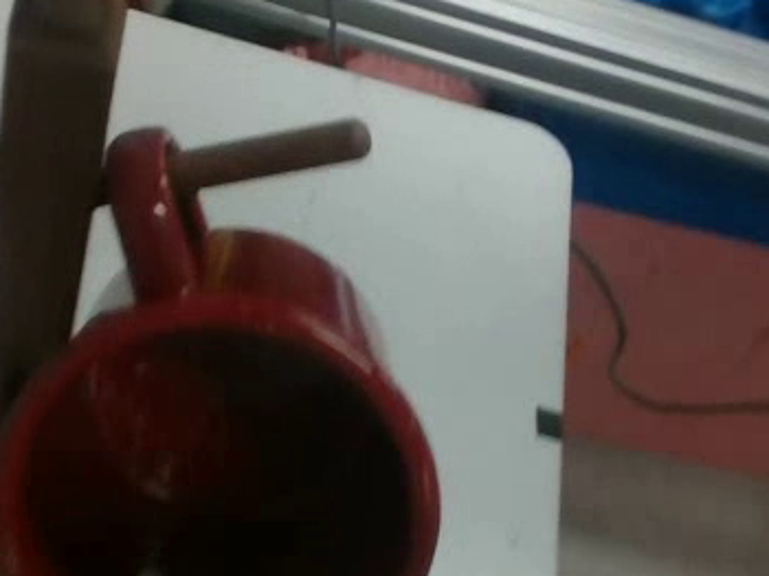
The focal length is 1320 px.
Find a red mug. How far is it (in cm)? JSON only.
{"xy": [223, 440], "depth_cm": 37.4}
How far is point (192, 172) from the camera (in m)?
0.292
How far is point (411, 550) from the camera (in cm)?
29.1
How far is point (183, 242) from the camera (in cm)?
28.9
